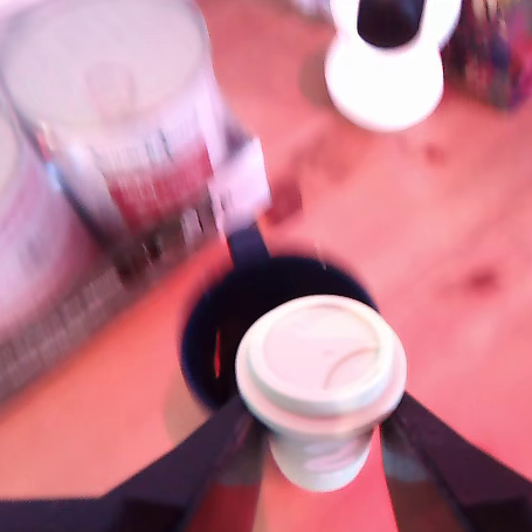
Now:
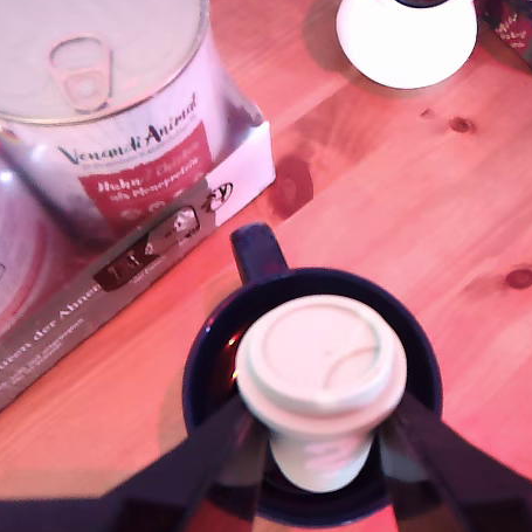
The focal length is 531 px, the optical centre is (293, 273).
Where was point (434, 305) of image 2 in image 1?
[406, 302]
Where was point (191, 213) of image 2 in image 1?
[194, 213]
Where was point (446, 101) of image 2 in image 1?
[418, 132]
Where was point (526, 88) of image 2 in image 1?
[489, 121]
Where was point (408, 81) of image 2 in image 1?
[385, 115]
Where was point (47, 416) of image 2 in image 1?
[66, 389]
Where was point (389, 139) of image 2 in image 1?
[369, 163]
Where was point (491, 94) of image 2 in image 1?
[458, 126]
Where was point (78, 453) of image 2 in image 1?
[92, 420]
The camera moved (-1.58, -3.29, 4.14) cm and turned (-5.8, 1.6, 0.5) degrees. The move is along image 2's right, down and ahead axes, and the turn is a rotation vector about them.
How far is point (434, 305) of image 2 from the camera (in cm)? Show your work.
In image 1: (406, 302)
Lens distortion: small
Without the rotation = (406, 302) rotated by (5.8, -1.6, -0.5) degrees = (391, 247)
Shift in y = 247 - 305 = -58 px
Pixels from centre = 247 - 273 = -26 px
Depth = (focal length · move down - pixels from centre · move ahead) / shift = (531 · (-3.29) - (-26) · 4.14) / (-58) = (-1746.99 - (-107.64)) / (-58) = -1639.35 / (-58) = 28.3 cm
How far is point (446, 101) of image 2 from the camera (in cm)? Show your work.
In image 1: (418, 132)
Lens distortion: small
Without the rotation = (418, 132) rotated by (5.8, -1.6, -0.5) degrees = (405, 73)
Shift in x = 405 - 446 = -41 px
Pixels from centre = 405 - 293 = 112 px
Depth = (focal length · move right - pixels from centre · move ahead) / shift = (531 · (-1.58) - 112 · 4.14) / (-41) = (-838.98 - 463.68) / (-41) = -1302.66 / (-41) = 31.8 cm
